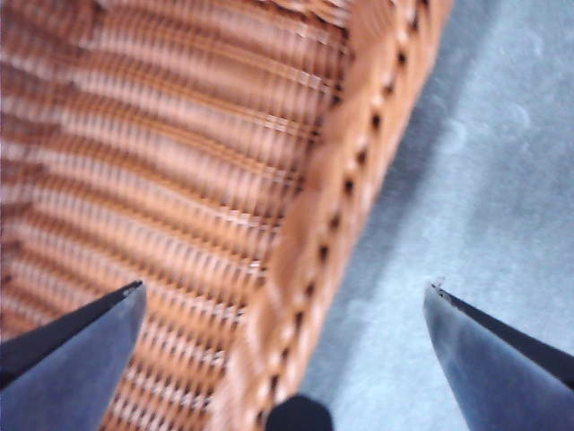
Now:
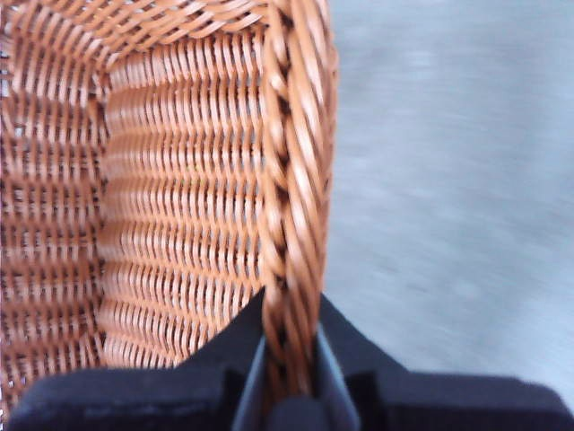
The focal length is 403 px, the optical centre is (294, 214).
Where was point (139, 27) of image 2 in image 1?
out of view
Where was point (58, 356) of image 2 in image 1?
out of view
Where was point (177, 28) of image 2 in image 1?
out of view
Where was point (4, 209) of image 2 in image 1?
out of view
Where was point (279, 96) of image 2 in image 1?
moved
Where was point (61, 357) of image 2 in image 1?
out of view
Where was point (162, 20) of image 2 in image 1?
out of view
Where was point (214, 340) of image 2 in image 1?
on the gripper
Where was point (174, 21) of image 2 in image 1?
out of view
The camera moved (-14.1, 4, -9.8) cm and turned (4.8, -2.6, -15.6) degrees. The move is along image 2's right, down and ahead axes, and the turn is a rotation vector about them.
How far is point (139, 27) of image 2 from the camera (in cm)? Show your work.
Same point in image 1: out of view, so can't triangulate
Depth by eye ~ 21.9 cm
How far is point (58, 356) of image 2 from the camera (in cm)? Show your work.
Same point in image 1: out of view, so can't triangulate
Depth by eye ~ 24.1 cm
